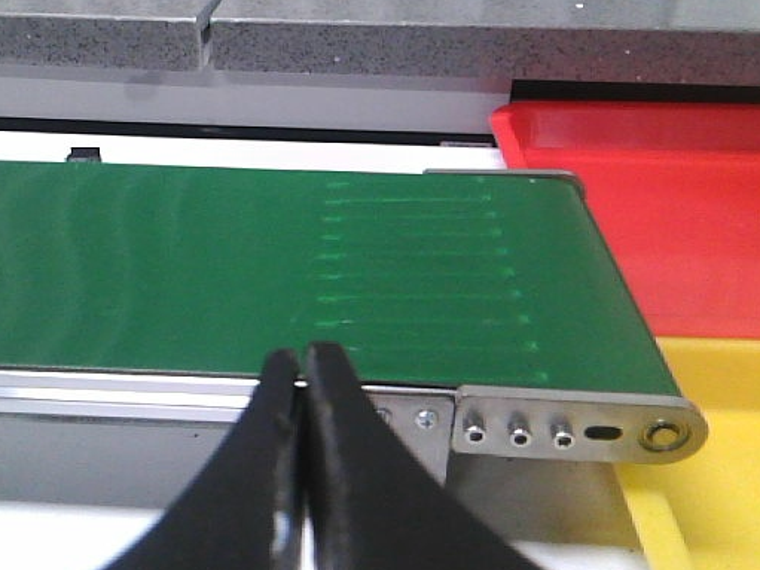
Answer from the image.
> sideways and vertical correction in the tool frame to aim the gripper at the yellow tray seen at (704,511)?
right: 15.2cm, down: 13.8cm
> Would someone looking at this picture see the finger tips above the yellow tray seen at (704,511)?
yes
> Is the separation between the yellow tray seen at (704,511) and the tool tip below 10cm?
no
